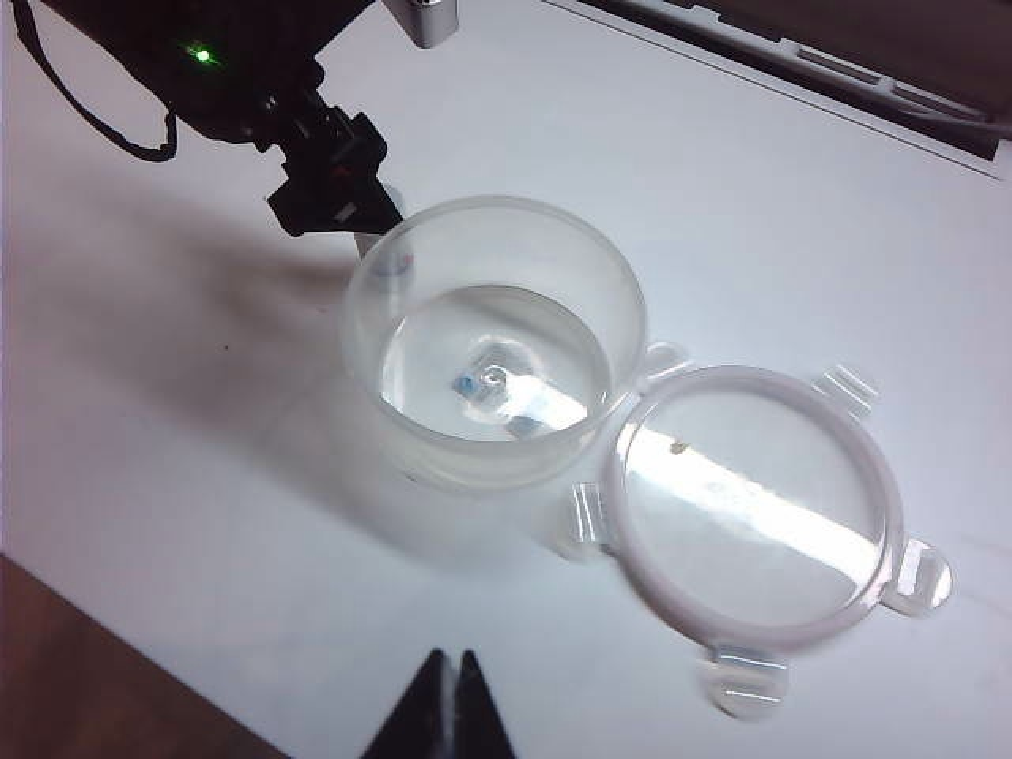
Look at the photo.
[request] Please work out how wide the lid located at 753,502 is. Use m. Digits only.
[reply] 0.158
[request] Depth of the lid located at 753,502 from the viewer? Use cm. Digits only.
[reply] 39.5
